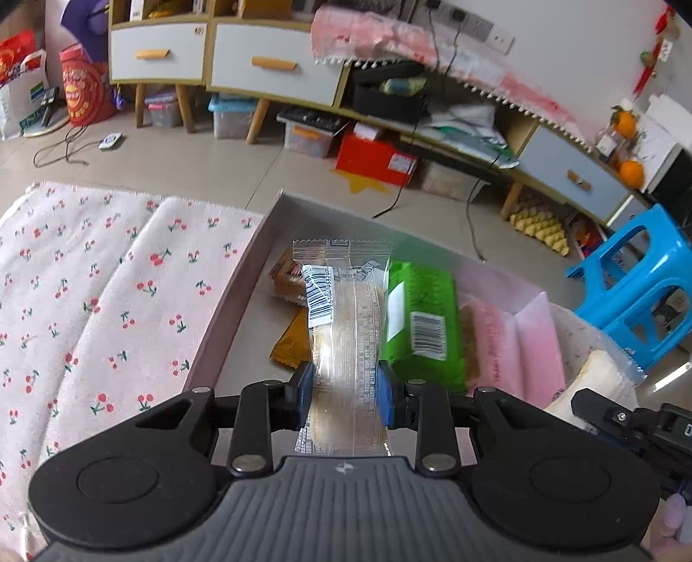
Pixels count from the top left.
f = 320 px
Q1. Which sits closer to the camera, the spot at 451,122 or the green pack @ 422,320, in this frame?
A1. Of the spot at 451,122 and the green pack @ 422,320, the one in front from the camera's view is the green pack @ 422,320.

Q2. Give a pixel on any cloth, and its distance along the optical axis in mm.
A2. 87,281, 192 millimetres

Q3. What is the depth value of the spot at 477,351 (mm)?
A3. The photo places the spot at 477,351 at a depth of 219 millimetres.

